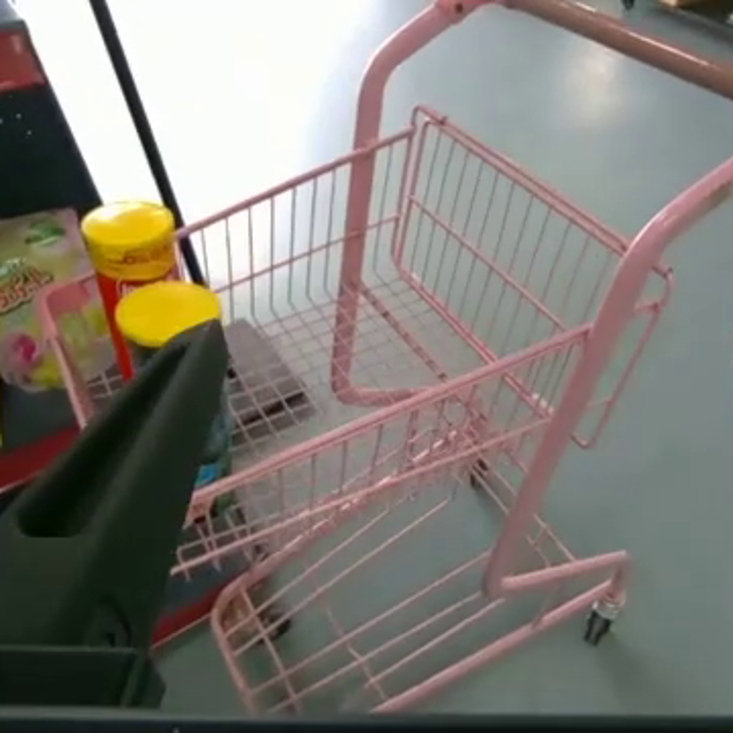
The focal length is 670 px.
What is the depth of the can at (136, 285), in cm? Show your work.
Physical size ≈ 6.5 cm
Opposite edges: (99, 296), (178, 274)
Size in the image = sqrt((178 - 99)^2 + (296 - 274)^2) = 82 px
Distance = focal length * physical size / size in the image = 670 * 6.5 / 82 = 53.1 cm
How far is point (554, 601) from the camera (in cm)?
109.4
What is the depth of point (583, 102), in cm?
247.5
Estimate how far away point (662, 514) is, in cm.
123.3
